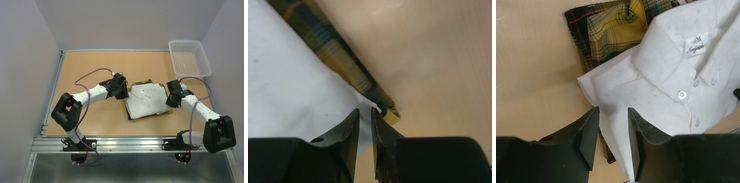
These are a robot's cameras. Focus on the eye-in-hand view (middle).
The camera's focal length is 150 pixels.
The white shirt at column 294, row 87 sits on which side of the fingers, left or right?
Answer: Left
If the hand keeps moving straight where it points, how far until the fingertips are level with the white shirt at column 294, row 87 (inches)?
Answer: 0.9 inches
